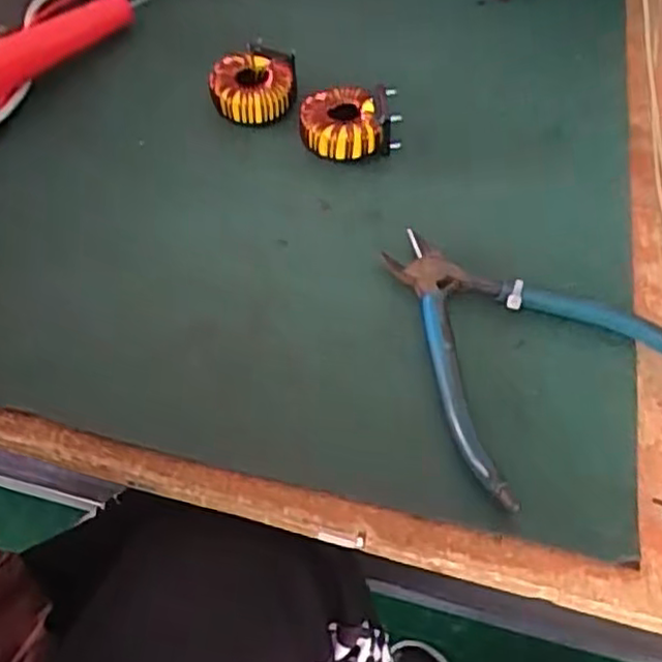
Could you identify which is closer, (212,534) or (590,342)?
(212,534)

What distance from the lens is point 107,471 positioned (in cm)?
29.4

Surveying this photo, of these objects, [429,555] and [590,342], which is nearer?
[429,555]

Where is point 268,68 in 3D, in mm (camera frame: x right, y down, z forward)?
(-36, -149, 400)

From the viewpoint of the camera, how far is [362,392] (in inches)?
12.81

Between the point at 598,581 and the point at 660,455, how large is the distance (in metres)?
0.066

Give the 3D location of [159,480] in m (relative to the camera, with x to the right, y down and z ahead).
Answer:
(-0.071, 0.062, 0.290)

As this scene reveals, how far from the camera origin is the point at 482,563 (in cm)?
27.3

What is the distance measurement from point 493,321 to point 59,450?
0.204m

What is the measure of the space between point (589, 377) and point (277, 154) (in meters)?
0.203

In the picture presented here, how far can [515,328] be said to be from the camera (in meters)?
0.334

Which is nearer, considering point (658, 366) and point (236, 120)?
point (658, 366)

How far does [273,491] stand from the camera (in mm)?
286

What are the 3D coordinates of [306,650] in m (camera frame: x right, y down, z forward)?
(-0.010, 0.132, 0.291)

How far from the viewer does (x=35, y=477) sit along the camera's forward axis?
0.845 metres

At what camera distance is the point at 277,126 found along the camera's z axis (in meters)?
0.402

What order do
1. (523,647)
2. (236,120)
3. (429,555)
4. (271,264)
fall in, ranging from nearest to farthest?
(429,555) < (271,264) < (236,120) < (523,647)

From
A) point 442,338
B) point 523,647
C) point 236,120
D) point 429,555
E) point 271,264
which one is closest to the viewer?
point 429,555

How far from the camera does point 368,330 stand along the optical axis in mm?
338

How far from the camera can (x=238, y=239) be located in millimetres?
370

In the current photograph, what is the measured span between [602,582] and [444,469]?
74 mm

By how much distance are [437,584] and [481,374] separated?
51.7cm

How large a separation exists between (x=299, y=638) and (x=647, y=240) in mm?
264
